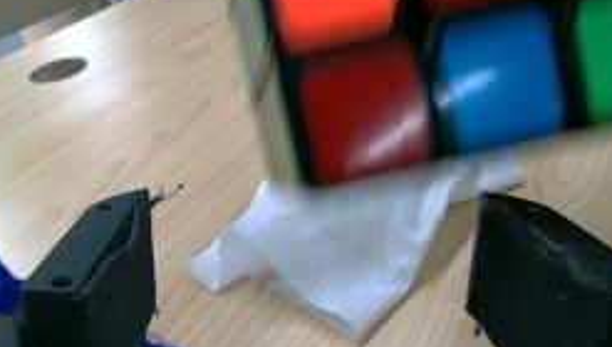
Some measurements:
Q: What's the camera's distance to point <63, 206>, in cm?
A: 28.3 centimeters from the camera.
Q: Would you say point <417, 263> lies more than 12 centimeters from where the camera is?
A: yes
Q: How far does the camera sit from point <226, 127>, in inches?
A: Close to 13.4 inches.
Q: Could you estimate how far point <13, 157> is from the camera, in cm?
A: Approximately 33.0 centimeters.
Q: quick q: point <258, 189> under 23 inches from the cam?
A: yes
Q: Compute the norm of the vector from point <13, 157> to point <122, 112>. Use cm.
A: The distance is about 7.7 centimeters.
